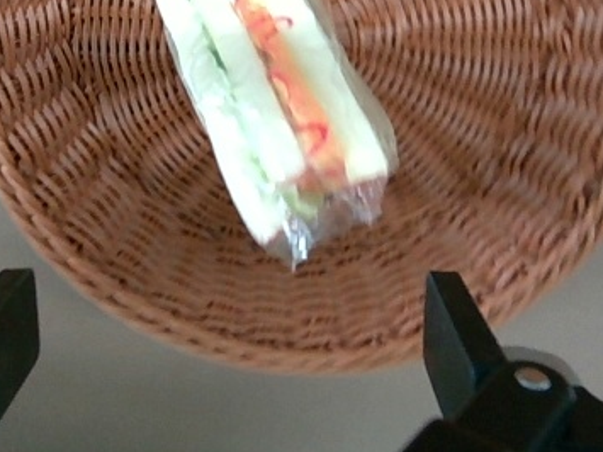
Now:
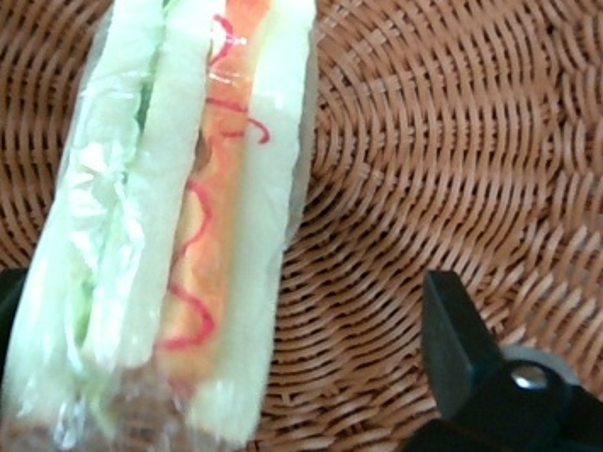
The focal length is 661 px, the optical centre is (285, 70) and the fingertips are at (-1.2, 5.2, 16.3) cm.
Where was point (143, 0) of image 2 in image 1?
[177, 4]
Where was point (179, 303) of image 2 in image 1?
[303, 132]
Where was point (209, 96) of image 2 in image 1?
[246, 26]
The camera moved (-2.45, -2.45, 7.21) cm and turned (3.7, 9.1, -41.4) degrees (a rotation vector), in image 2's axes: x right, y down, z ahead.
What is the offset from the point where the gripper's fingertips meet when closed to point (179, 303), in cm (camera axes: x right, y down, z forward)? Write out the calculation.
Match in image 1: (303, 132)
Lens distortion: small
Corrected for the turn = (303, 132) rotated by (-3.7, -9.1, 41.4) degrees = (144, 132)
Parallax in y = 132 − 303 = -171 px
Pixels from centre = 132 − 70 = 62 px
Depth = (focal length × move down − pixels from centre × move ahead) ÷ parallax = (661 × (-2.45) − 62 × 7.21) ÷ (-171) = (-1619.45 − 447.02) ÷ (-171) = -2066.47 ÷ (-171) = 12.1 cm
Right of the camera = (x − centre x) × depth ÷ focal length = (179 − 285) × 12.1 ÷ 661 = -1.9 cm
Down from the camera = (y − centre y) × depth ÷ focal length = (303 − 70) × 12.1 ÷ 661 = 4.3 cm
From the fingertips = (right, down, depth) − fingertips = (-1.9, 4.3, 12.1) − (-1.2, 5.2, 16.3) = (-0.7, -0.9, -4.2) cm
If I closed now, would that point be between the fingertips? maybe
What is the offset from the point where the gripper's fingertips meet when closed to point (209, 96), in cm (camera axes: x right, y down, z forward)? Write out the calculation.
Match in image 1: (246, 26)
Lens distortion: small
Corrected for the turn = (246, 26) rotated by (-3.7, -9.1, 41.4) degrees = (173, 13)
Parallax in y = 13 − 96 = -83 px
Pixels from centre = 13 − 70 = -57 px
Depth = (focal length × move down − pixels from centre × move ahead) ÷ parallax = (661 × (-2.45) − (-57) × 7.21) ÷ (-83) = (-1619.45 − (-410.97)) ÷ (-83) = -1208.48 ÷ (-83) = 14.6 cm
Right of the camera = (x − centre x) × depth ÷ focal length = (209 − 285) × 14.6 ÷ 661 = -1.7 cm
Down from the camera = (y − centre y) × depth ÷ focal length = (96 − 70) × 14.6 ÷ 661 = 0.6 cm
From the fingertips = (right, down, depth) − fingertips = (-1.7, 0.6, 14.6) − (-1.2, 5.2, 16.3) = (-0.5, -4.6, -1.7) cm
If I closed now, would that point be between the fingertips? no
